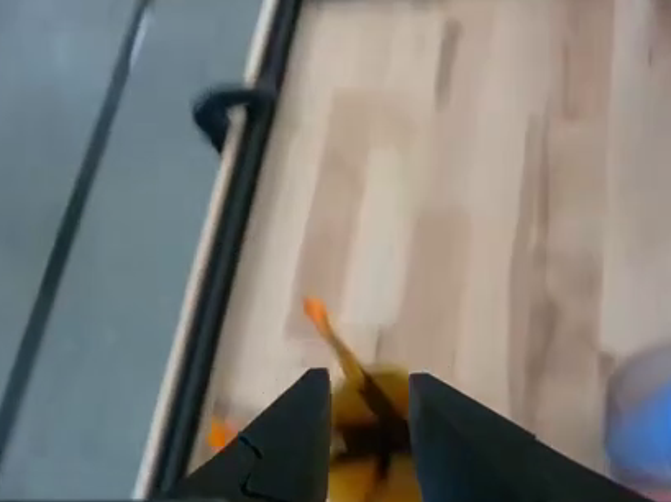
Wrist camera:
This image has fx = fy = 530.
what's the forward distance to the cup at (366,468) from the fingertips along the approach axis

0.119 m.

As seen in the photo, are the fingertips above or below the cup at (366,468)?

Above.

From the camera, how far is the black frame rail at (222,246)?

0.435 m.

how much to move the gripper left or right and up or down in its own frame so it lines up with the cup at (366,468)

0.012 m to the right, 0.110 m down.

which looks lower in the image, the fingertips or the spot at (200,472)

The spot at (200,472).

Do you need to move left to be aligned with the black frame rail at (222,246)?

Yes.

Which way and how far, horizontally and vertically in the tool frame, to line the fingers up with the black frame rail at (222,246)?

0.092 m to the left, 0.052 m down.

